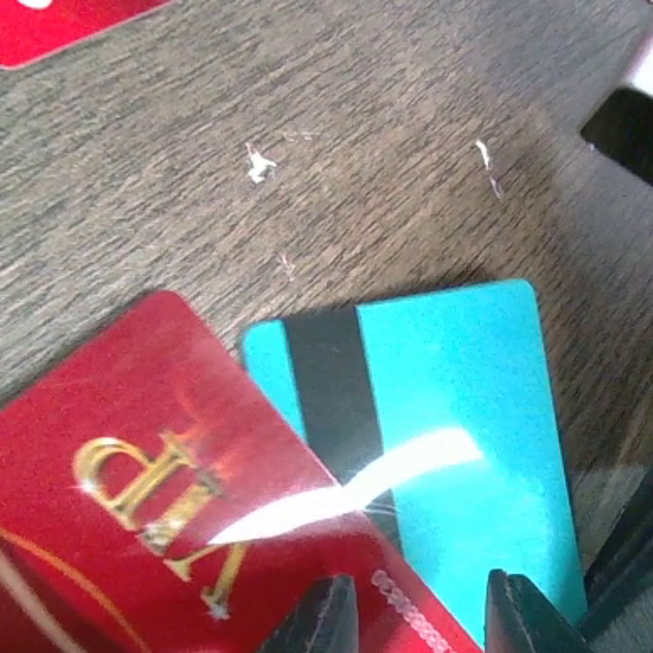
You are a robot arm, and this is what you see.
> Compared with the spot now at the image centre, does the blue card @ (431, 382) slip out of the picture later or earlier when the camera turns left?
Earlier
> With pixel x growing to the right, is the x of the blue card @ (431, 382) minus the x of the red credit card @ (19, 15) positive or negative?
Positive
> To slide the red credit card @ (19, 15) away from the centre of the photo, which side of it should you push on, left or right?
Right
